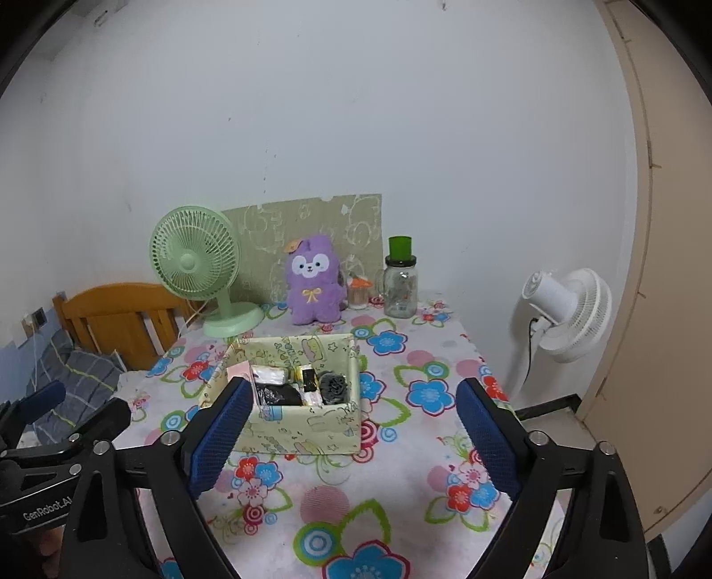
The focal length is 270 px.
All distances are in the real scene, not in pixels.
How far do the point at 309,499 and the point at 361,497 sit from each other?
62mm

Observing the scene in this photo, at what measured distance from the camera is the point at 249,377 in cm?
33.8

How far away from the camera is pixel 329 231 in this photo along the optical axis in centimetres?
70.0

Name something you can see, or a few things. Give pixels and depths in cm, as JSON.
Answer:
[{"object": "white floor fan", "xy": [565, 312], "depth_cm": 58.7}]

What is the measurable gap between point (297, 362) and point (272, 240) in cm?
41.0

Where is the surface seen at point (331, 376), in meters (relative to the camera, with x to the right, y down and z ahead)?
(-0.031, 0.099, 0.373)

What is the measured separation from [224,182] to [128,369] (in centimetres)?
85.6

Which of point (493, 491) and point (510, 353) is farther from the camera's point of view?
point (510, 353)

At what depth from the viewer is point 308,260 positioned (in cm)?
64.9

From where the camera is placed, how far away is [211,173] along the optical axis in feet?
2.01

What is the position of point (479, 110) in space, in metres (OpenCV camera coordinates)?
(0.339, -0.527, 0.548)

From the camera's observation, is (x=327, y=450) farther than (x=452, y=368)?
No

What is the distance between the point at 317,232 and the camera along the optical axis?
2.294 feet

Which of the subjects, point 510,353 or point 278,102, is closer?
point 278,102

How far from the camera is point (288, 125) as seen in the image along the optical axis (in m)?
0.57

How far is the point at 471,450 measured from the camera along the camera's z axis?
11.88 inches

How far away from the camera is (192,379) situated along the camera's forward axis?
0.47m

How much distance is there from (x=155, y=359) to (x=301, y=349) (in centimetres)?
81.7
